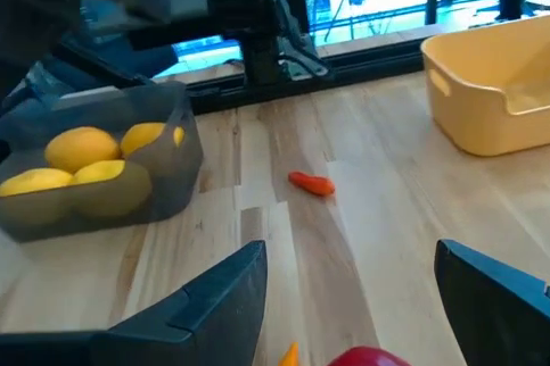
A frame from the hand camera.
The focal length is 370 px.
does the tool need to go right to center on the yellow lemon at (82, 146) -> No
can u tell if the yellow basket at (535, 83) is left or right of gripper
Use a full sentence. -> From the hand's current position, the yellow basket at (535, 83) is to the right.
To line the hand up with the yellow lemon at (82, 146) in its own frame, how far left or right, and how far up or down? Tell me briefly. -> You'd move 25.0cm to the left and 2.8cm down.
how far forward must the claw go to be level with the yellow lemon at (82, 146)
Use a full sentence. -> Counting only the direction the gripper points, the yellow lemon at (82, 146) is ahead of the jaw tips by 26.0cm.
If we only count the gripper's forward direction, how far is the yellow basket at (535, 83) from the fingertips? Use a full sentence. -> The along-axis distance from the fingertips to the yellow basket at (535, 83) works out to 36.1cm.
